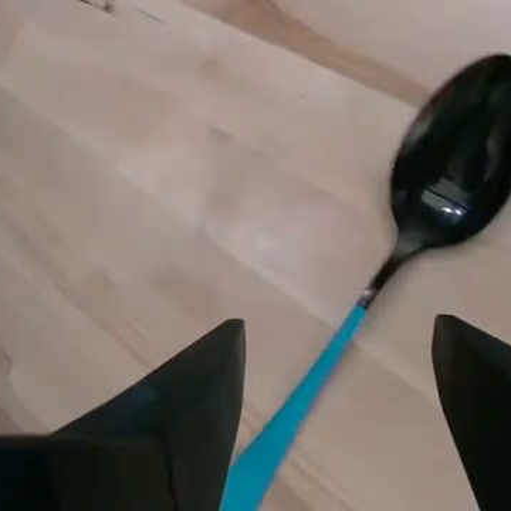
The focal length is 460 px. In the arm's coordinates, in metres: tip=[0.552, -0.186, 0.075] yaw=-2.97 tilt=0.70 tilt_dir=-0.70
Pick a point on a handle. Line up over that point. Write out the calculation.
Handle: pixel (300, 398)
Spot straight below the gripper: (406, 333)
Error right in the image ≈ -0.042 m
Error up in the image ≈ -0.024 m
Image right, in the arm's axes = (cos(yaw), sin(yaw)) = (cos(-2.97), sin(-2.97)) = (-0.985, -0.171)
Image up, in the arm's axes = (-sin(yaw), cos(yaw)) = (0.171, -0.985)
Move = error right × image right + error up × image up = -0.042 × (-0.985, -0.171) + (-0.024) × (0.171, -0.985) = (0.037, 0.031) m
Target = tip + move = (0.552, -0.186) + (0.037, 0.031) = (0.589, -0.155) m
Length of the move = √(0.037² + 0.031²) = 0.048 m
Lined up before moving (within 0.02 m)? 0.048 ≥ 0.02, so no
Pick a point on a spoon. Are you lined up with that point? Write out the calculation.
Spoon: pixel (466, 135)
Spot straight below the gripper: (406, 333)
Error right in the image ≈ 0.028 m
Error up in the image ≈ 0.059 m
Image right, in the arm's axes = (cos(yaw), sin(yaw)) = (cos(-2.97), sin(-2.97)) = (-0.985, -0.171)
Image up, in the arm's axes = (-sin(yaw), cos(yaw)) = (0.171, -0.985)
Move = error right × image right + error up × image up = 0.028 × (-0.985, -0.171) + 0.059 × (0.171, -0.985) = (-0.017, -0.063) m
Target = tip + move = (0.552, -0.186) + (-0.017, -0.063) = (0.535, -0.249) m
Length of the move = √((-0.017)² + (-0.063)²) = 0.065 m
Lined up (within 0.02 m)? 0.065 ≥ 0.02, so no
